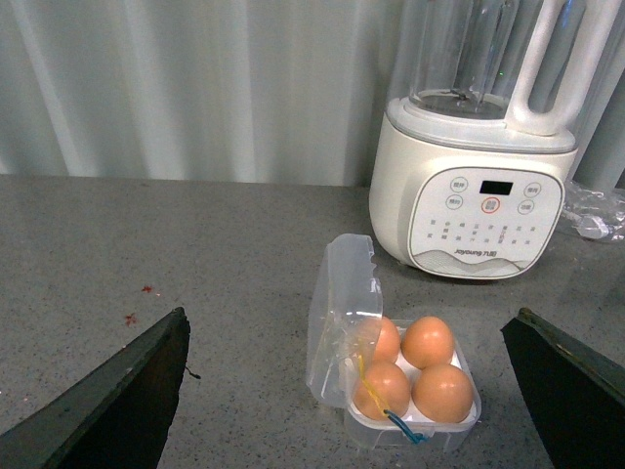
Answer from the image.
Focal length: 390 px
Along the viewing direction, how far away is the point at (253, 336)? 379 mm
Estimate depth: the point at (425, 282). 468 mm
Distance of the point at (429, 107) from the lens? 440 mm
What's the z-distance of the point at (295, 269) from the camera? 475 mm
